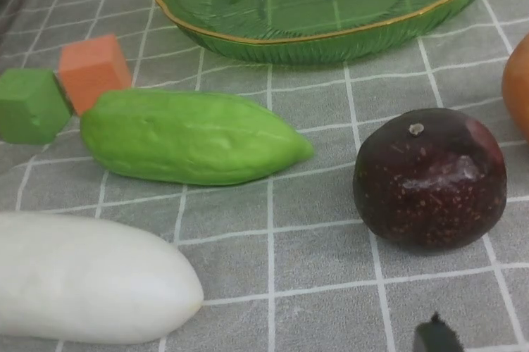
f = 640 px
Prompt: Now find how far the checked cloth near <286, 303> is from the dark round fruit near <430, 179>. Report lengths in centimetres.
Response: 8.1 centimetres

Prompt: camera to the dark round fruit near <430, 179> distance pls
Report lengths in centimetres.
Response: 25.3 centimetres

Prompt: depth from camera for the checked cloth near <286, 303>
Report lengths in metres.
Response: 0.278 metres

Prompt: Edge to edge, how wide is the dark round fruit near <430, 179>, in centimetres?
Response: 6.2 centimetres

